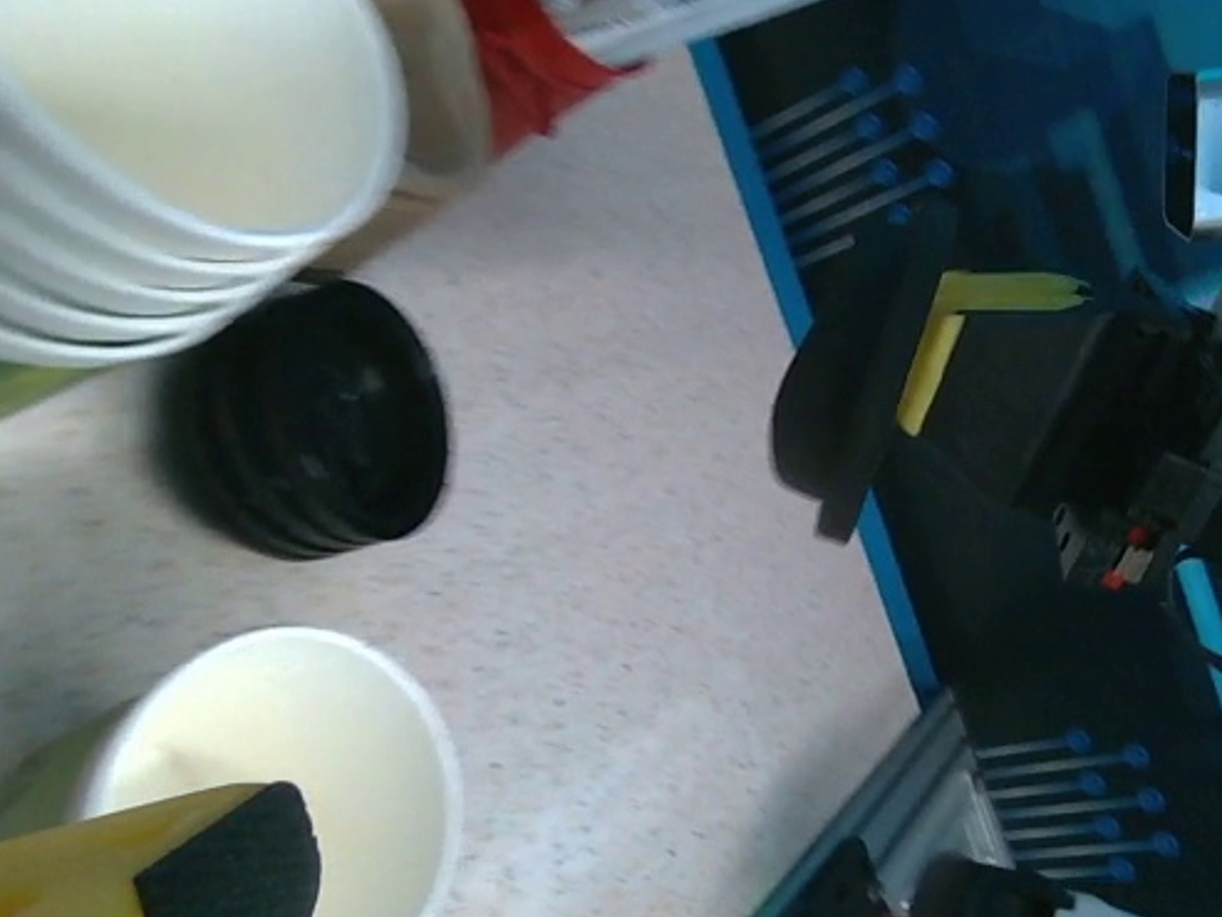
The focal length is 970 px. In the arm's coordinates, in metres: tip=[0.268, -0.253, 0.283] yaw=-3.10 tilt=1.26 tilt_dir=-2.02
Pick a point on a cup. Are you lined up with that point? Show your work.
Cup: pixel (308, 707)
Going straight down, the gripper lands: left of the picture
Offset right in the picture ≈ 0.054 m
Offset up in the picture ≈ 0.059 m
Picture right, in the arm's axes = (cos(yaw), sin(yaw)) = (cos(-3.10), sin(-3.10)) = (-0.999, -0.042)
Picture up, in the arm's axes = (-sin(yaw), cos(yaw)) = (0.042, -0.999)
Move = offset right × picture right + offset up × picture up = 0.054 × (-0.999, -0.042) + 0.059 × (0.042, -0.999) = (-0.051, -0.061) m
New position = tip + move = (0.268, -0.253) + (-0.051, -0.061) = (0.217, -0.314) m
Length of the move = √((-0.051)² + (-0.061)²) = 0.080 m
Lined up (within 0.02 m)? 0.080 ≥ 0.02, so no
